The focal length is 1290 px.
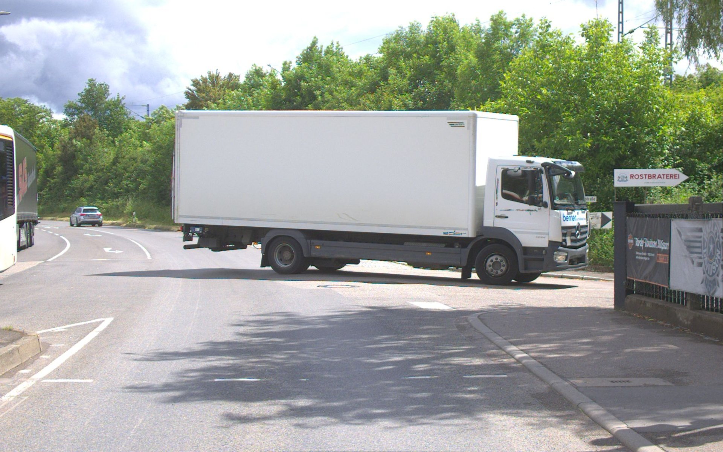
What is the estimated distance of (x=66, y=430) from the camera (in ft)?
28.1

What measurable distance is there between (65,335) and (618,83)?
24.1 m

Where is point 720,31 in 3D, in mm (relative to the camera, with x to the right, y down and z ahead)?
(5507, -2880, 19668)

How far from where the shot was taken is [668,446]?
25.3 ft

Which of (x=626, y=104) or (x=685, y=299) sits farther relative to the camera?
(x=626, y=104)

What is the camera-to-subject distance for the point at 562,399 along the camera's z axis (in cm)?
986

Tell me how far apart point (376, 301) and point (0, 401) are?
1056 cm

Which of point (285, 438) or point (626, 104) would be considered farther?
point (626, 104)

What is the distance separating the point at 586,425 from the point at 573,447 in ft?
2.60

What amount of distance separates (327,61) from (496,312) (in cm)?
4564

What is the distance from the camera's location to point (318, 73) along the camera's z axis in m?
61.6

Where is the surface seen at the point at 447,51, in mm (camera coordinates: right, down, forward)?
(3344, -6440, 49102)

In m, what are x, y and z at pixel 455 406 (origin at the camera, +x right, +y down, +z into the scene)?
(0.72, 1.37, 9.59)

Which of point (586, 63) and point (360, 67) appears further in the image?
point (360, 67)

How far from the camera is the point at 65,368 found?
1169 centimetres

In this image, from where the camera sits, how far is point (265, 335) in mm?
14608

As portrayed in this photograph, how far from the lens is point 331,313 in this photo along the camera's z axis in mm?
17715

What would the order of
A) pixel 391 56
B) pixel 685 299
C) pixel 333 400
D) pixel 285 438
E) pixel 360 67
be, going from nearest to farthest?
1. pixel 285 438
2. pixel 333 400
3. pixel 685 299
4. pixel 391 56
5. pixel 360 67

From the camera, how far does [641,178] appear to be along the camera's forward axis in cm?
3343

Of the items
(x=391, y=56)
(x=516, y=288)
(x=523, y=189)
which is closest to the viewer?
(x=516, y=288)

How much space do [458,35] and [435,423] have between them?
4114 cm

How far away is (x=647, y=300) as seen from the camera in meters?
16.3

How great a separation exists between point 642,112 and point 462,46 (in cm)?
1366
